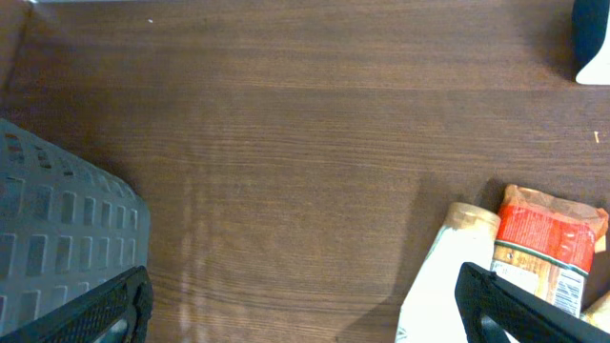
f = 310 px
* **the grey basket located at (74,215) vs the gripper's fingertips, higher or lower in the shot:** higher
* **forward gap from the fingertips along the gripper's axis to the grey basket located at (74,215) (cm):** 13.7
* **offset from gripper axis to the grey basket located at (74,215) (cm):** left: 18.8, down: 6.9
